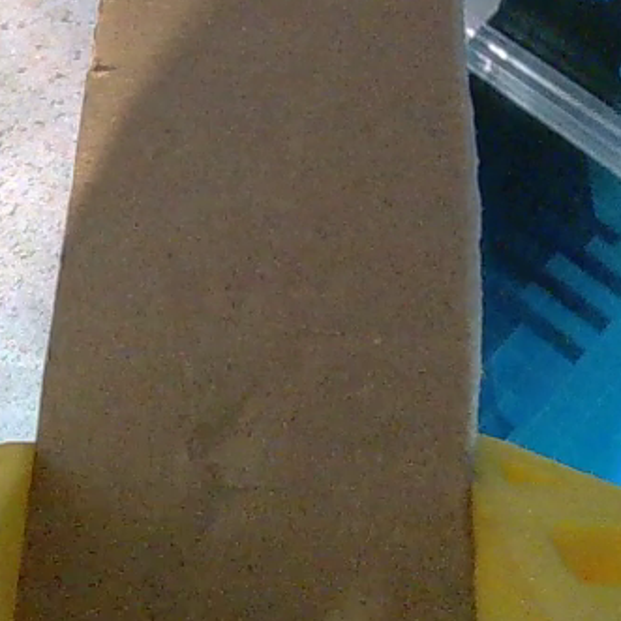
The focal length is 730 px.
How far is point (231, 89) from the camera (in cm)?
9.6
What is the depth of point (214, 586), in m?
0.077
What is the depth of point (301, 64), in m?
0.095
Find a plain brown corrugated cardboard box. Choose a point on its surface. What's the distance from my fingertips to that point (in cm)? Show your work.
Where the fingertips would meet: at (233, 479), depth ≈ 9.3 cm
Plain brown corrugated cardboard box: at (250, 494), depth ≈ 7.9 cm
Ahead = object depth − fingertip depth = 7.9 − 9.3 = -1.4 cm
Right of the fingertips ≈ 0.2 cm
Down from the fingertips ≈ -0.4 cm
Straight-line distance = √(ahead² + right² + down²) = √((-1.4)² + 0.2² + (-0.4)²) = 1.5 cm
